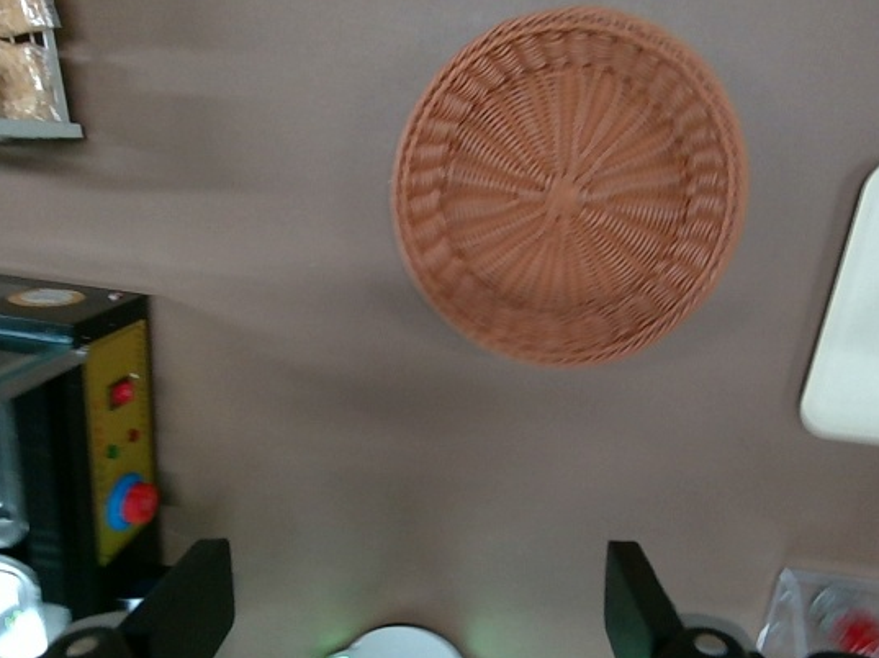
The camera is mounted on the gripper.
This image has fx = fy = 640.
**is the basket @ (570, 171) thinner than 10 centimeters across**
No.

**Depth estimate for the basket @ (570, 171), please.**
56.5 centimeters.

